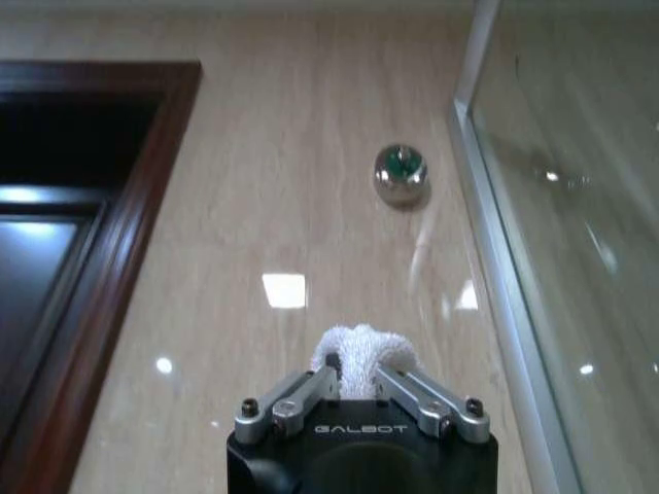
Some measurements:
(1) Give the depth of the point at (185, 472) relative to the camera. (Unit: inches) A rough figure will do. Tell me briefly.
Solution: The camera sees the point at (185, 472) at a depth of 12 inches.
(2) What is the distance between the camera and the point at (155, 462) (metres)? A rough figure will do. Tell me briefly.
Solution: Measured from the camera, the point at (155, 462) is 0.32 metres away.
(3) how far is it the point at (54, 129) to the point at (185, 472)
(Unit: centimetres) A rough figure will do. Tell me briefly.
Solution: Taking depth into account, the point at (54, 129) and the point at (185, 472) are 49 centimetres apart.
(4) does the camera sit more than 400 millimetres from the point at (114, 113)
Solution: Yes
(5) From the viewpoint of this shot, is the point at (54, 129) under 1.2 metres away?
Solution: Yes
